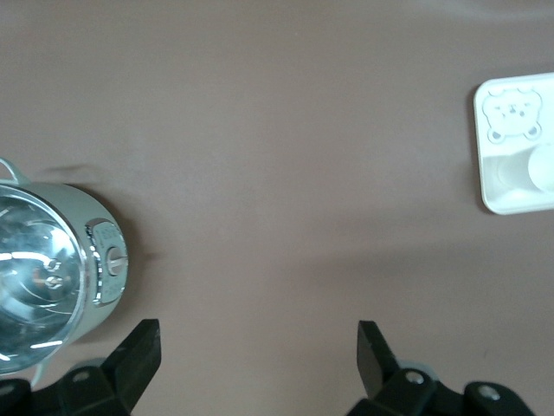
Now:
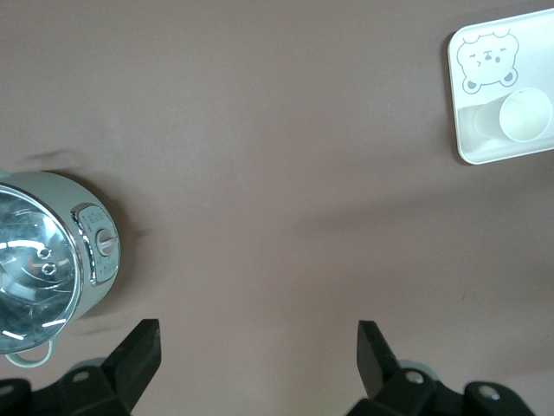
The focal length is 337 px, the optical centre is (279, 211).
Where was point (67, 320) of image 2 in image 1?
[63, 341]
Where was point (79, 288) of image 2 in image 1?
[81, 307]
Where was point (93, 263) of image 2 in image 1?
[99, 283]
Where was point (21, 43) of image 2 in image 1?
[62, 61]
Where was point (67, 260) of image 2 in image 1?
[70, 278]
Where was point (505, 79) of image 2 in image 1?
[530, 132]
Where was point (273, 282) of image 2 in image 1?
[283, 320]
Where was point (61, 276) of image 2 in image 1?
[61, 294]
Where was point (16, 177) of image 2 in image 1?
[34, 185]
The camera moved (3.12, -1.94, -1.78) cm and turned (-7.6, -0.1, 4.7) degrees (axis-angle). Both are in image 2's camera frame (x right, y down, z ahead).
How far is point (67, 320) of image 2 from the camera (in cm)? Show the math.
In image 1: (63, 341)
Lens distortion: small
Corrected for the turn = (63, 341) rotated by (7.6, 0.1, -4.7) degrees = (82, 308)
Shift in x = 82 - 67 = 15 px
Pixels from centre = 82 - 279 = -197 px
Depth = (focal length * move right - pixels from centre * move ahead) / shift = (337 * 3.12 - (-197) * (-1.78)) / 15 = (1051.44 - 350.66) / 15 = 700.78 / 15 = 46.7 cm
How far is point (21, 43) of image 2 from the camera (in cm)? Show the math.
In image 1: (62, 61)
Lens distortion: small
Corrected for the turn = (62, 61) rotated by (7.6, 0.1, -4.7) degrees = (34, 24)
Shift in y = 24 - 43 = -19 px
Pixels from centre = 24 - 211 = -187 px
Depth = (focal length * move down - pixels from centre * move ahead) / shift = (337 * (-1.94) - (-187) * (-1.78)) / (-19) = (-653.78 - 332.86) / (-19) = -986.64 / (-19) = 51.9 cm
